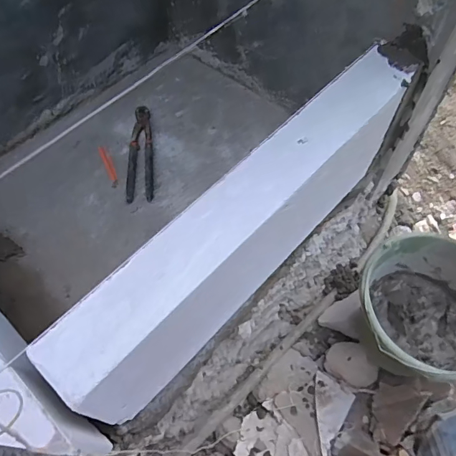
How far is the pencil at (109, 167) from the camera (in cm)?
77.6
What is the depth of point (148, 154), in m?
0.776
